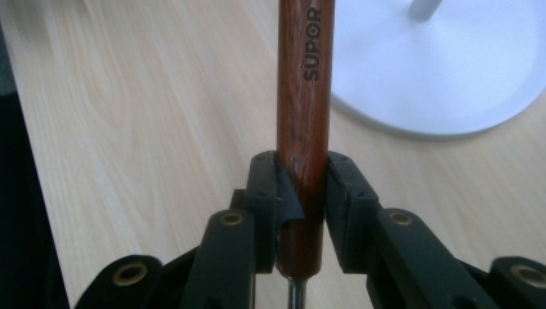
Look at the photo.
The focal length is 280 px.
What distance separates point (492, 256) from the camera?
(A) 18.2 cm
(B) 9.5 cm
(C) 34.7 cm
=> A
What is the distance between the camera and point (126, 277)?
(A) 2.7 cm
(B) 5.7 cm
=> B
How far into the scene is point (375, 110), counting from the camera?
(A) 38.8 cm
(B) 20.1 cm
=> B
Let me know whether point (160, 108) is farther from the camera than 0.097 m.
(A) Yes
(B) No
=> A
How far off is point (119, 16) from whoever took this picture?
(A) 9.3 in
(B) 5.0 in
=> A
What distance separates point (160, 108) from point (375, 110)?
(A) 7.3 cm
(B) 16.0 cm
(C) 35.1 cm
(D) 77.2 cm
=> B
